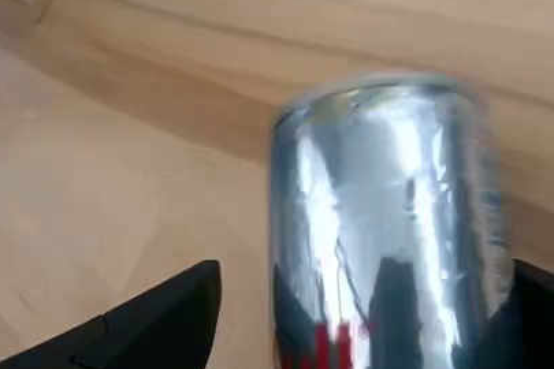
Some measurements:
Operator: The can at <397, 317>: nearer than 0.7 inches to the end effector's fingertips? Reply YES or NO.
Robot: NO
